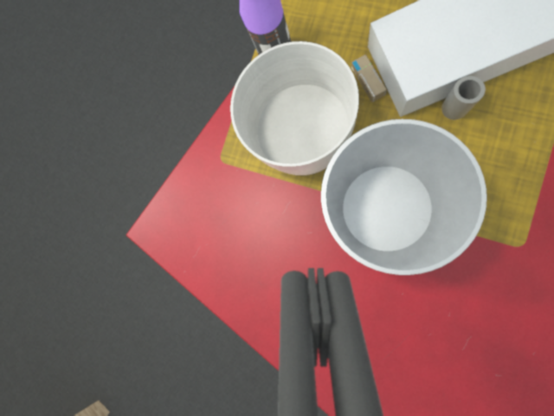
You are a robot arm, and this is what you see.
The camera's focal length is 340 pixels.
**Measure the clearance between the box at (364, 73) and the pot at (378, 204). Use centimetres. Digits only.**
7

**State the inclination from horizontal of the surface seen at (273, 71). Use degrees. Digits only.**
85

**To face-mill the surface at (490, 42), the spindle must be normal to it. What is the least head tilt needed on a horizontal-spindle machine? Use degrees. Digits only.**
90

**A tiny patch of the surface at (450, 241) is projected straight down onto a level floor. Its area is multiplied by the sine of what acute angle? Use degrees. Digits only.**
4

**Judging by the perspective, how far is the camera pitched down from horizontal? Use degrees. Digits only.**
77

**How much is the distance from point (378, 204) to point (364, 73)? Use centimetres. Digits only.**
17

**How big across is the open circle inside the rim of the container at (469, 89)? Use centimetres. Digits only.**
2

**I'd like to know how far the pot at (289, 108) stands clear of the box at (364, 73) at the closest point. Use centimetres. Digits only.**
3

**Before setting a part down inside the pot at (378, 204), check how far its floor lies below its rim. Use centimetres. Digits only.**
11

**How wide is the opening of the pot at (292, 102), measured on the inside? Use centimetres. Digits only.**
13

